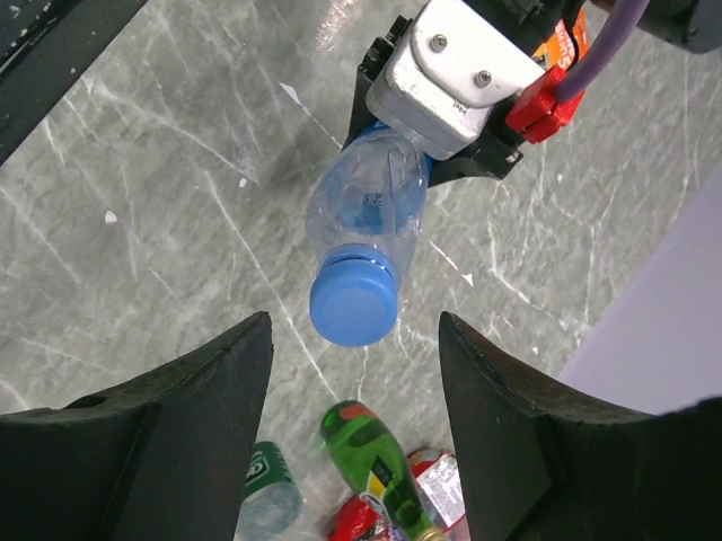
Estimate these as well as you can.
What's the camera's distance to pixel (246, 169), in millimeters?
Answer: Approx. 382 mm.
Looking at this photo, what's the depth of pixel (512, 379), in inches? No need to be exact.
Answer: Approx. 3 in.
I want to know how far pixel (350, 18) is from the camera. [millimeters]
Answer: Approx. 383 mm.
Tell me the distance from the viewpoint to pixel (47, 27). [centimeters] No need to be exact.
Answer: Approx. 30 cm.
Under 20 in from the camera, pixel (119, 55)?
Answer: Yep.
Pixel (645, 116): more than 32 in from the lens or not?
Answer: Nope.
